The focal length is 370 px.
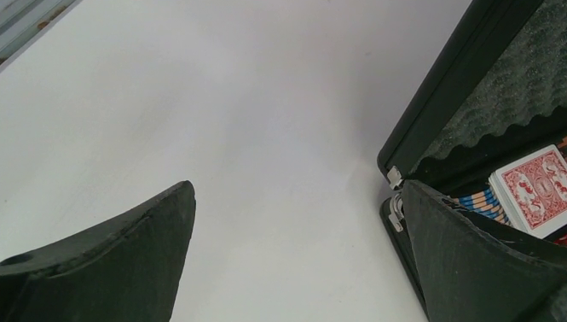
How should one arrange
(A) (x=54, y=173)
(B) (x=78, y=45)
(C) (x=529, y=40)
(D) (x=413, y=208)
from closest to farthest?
(D) (x=413, y=208), (C) (x=529, y=40), (A) (x=54, y=173), (B) (x=78, y=45)

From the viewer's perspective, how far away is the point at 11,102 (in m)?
0.273

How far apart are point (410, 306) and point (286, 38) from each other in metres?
0.258

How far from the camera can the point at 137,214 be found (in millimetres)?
109

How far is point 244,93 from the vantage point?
31.8cm

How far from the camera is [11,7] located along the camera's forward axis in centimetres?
32.7

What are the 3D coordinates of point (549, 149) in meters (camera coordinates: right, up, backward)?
(0.257, 0.011, -0.337)

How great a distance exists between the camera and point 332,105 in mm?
334

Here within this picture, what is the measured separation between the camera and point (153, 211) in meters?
0.112

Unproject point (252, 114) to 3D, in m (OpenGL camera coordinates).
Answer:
(-0.026, 0.039, -0.313)

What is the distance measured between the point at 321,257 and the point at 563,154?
25.8 cm

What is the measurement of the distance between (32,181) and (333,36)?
28.1 cm

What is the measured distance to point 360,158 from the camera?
0.323 meters

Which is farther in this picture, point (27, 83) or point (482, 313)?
point (27, 83)

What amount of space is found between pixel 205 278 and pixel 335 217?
0.110 meters

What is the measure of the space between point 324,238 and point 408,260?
2.72 inches

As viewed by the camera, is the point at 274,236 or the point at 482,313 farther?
the point at 274,236

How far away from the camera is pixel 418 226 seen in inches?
5.10

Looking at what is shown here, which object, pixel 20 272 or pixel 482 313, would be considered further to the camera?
pixel 482 313

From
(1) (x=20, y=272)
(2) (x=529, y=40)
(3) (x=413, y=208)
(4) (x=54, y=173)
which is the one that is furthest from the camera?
(4) (x=54, y=173)

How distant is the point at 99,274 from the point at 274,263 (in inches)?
8.05

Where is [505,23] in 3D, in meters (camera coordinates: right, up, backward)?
(0.099, 0.061, -0.154)

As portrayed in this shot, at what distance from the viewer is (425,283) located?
4.85 inches
